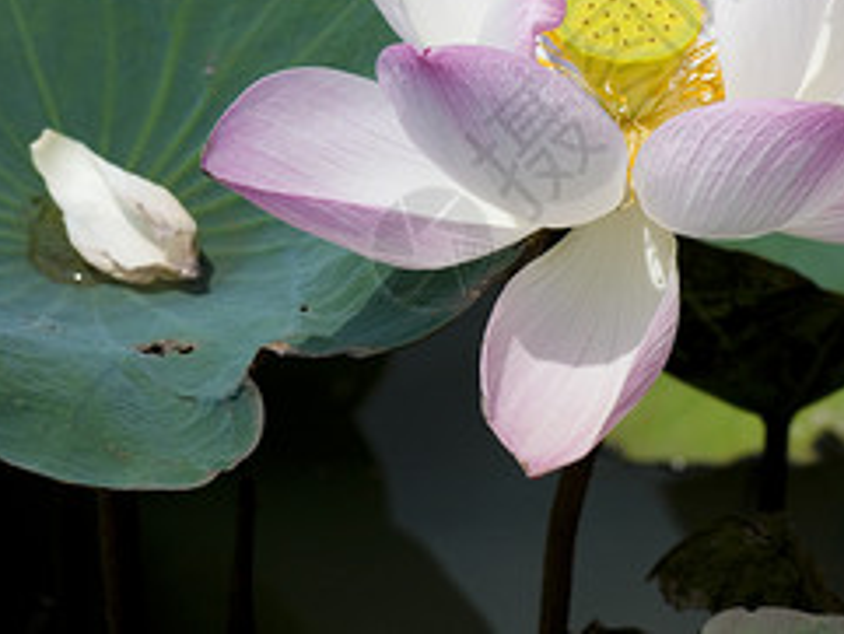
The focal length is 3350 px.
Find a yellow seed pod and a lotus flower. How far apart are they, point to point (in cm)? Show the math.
Yellow seed pod: at (628, 40), depth ≈ 71.9 cm
Lotus flower: at (632, 47), depth ≈ 71.8 cm
Offset across the image ≈ 0.2 cm
Depth offset = 71.9 - 71.8 = 0.1 cm
Straight-line distance = √(offset across the image² + depth offset²) = √(0.2² + 0.1²) = 0.2 cm
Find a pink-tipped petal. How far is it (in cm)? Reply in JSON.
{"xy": [348, 173], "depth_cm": 71.2}
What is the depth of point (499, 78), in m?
0.669
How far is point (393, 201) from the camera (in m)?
0.713
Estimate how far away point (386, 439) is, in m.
1.016
